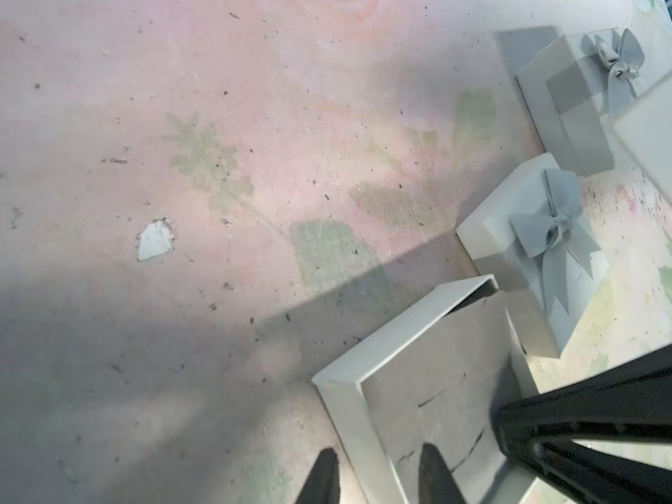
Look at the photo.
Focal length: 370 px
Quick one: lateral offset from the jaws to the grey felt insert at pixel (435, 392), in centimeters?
1.9 centimeters to the right.

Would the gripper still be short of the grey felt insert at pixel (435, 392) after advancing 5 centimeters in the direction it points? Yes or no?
No.

